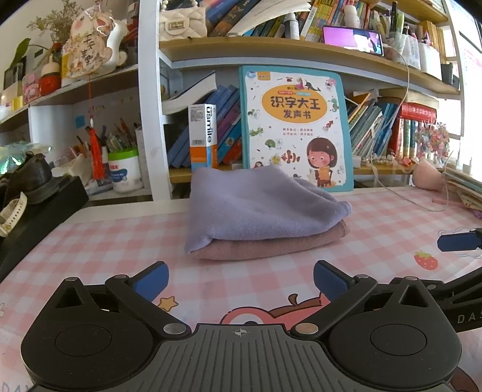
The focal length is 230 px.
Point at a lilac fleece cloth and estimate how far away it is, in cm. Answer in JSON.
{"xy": [259, 208], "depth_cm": 25.2}
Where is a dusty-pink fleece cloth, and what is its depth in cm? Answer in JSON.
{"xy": [271, 246], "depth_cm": 24.1}
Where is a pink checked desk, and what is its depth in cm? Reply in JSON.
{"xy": [105, 250], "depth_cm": 26.7}
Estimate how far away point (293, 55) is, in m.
0.437
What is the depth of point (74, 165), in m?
0.465
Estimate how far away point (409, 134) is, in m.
0.517
